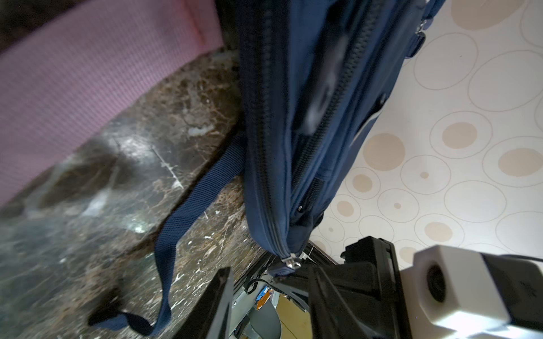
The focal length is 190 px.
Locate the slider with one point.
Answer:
(288, 261)

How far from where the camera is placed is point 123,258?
104mm

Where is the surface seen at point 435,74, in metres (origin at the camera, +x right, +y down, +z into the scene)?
(0.381, -0.203, 0.435)

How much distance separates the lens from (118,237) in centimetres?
9.4

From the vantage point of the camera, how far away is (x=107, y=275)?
0.331 feet

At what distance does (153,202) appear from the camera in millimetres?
99

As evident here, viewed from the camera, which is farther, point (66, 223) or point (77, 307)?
point (77, 307)

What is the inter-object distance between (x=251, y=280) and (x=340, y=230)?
0.44 m

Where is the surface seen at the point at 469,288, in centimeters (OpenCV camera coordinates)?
(9.3, 5.2, 8.8)

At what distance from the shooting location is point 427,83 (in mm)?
448

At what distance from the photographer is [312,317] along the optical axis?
0.08 meters

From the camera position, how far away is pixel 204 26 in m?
0.07

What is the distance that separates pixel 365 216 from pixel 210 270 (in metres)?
0.58

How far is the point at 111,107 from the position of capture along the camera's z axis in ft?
0.20

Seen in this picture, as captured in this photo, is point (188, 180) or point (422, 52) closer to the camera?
point (188, 180)

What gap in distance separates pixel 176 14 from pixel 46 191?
0.227 feet

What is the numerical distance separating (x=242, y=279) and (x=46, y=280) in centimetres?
33.7
